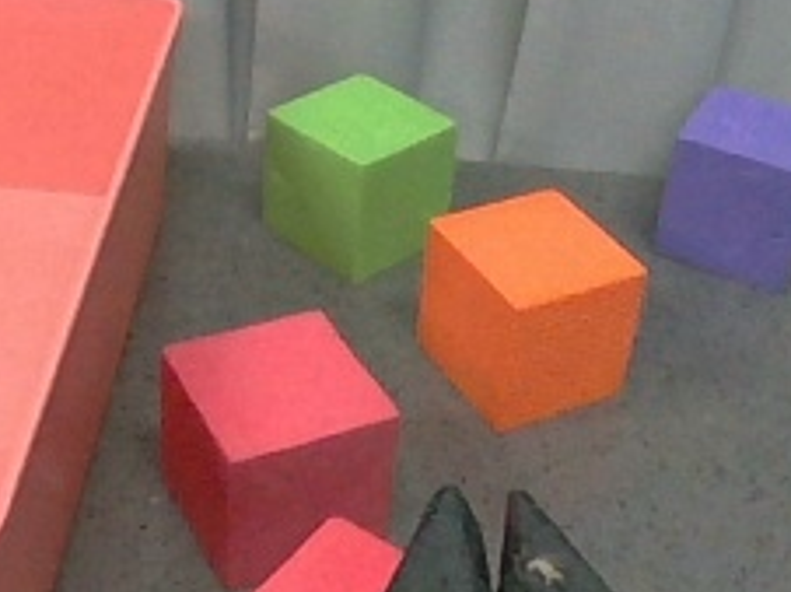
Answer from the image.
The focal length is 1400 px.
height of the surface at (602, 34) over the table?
7.4 centimetres.
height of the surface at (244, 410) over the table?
6.1 centimetres.
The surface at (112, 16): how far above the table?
9.1 centimetres.
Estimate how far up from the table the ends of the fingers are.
27.0 centimetres.
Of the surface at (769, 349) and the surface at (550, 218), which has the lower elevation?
The surface at (769, 349).
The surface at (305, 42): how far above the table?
5.8 centimetres.
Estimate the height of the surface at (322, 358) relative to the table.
6.1 centimetres.
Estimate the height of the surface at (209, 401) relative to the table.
6.1 centimetres.
